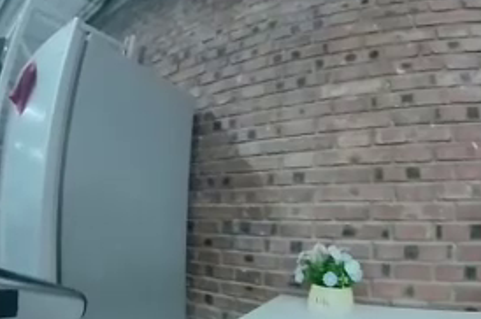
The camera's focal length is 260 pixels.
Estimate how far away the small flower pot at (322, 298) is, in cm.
68.5
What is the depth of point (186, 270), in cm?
102.0
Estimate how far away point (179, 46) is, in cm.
111.7
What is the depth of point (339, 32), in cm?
81.6
